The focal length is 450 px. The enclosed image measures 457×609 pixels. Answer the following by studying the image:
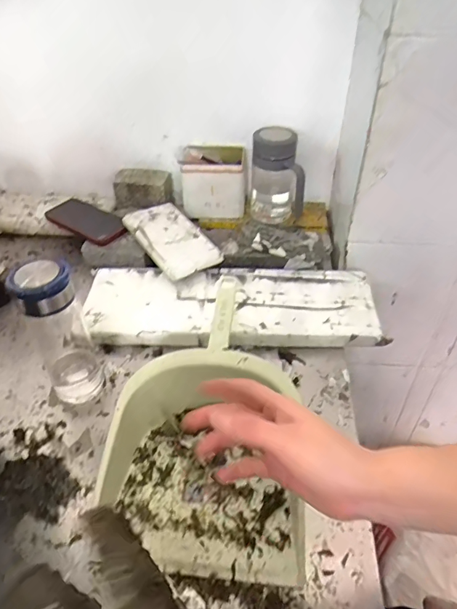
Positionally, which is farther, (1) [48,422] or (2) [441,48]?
(2) [441,48]

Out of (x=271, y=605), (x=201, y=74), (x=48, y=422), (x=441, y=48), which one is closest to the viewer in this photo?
(x=271, y=605)

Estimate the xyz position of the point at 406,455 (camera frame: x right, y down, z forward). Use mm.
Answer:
(127, 108, 324)

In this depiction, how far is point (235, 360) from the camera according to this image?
0.548m

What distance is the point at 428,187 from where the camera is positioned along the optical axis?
3.166 ft

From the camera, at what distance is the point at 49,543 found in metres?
0.481

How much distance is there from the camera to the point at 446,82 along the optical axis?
2.217 feet

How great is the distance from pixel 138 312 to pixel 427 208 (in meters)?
0.701

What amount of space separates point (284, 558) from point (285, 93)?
0.766 meters

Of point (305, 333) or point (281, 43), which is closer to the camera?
point (305, 333)

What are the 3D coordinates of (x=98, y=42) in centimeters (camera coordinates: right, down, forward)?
(-23.2, -47.0, 81.2)

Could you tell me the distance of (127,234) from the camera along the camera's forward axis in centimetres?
83.9

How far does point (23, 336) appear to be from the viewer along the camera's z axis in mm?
705

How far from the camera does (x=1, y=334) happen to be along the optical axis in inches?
28.08

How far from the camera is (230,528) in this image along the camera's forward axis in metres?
0.484

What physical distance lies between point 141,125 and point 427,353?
77.4 centimetres

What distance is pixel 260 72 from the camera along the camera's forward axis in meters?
0.844

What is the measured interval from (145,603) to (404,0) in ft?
2.164

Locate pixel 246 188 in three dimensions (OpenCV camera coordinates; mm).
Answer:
(35, -224, 876)

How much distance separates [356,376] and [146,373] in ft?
2.171

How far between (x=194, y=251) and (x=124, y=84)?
0.364 meters

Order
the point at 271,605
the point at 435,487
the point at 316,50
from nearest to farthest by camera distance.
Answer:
1. the point at 435,487
2. the point at 271,605
3. the point at 316,50

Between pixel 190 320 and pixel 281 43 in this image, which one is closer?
pixel 190 320
